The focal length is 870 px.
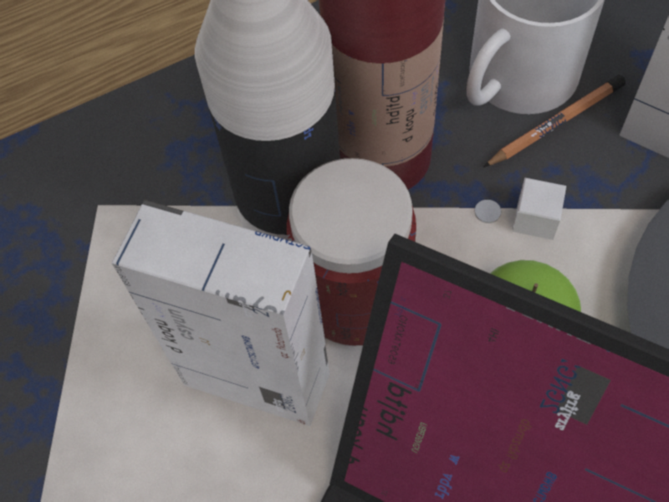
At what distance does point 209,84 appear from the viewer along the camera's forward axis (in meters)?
0.469

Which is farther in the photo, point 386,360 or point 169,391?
point 169,391

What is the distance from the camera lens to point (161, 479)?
555 millimetres

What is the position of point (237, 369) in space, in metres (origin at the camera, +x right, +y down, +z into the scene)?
(-0.057, 0.070, 0.511)

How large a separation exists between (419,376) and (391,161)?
204 mm

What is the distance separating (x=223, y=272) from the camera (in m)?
0.420

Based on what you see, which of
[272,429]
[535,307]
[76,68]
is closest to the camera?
[535,307]

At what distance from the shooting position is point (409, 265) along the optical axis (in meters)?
0.413

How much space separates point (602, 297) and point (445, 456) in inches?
7.67

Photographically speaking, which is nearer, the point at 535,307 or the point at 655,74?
the point at 535,307

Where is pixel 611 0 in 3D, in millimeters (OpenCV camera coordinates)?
(233, -211, 729)

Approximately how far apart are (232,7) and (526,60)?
271 mm

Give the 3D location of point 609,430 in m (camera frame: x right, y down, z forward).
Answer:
(0.131, 0.085, 0.412)

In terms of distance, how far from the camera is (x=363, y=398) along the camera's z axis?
481mm

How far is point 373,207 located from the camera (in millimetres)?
501

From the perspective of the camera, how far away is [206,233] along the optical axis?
431 millimetres

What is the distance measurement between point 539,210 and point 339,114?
154 mm

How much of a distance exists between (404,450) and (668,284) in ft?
0.759

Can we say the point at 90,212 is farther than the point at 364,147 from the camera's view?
Yes

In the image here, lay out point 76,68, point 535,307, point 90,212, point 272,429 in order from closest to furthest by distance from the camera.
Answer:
point 535,307 < point 272,429 < point 90,212 < point 76,68

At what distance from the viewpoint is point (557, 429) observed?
427 millimetres

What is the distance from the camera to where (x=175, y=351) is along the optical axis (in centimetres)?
52.2

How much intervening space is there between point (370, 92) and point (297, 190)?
84 millimetres
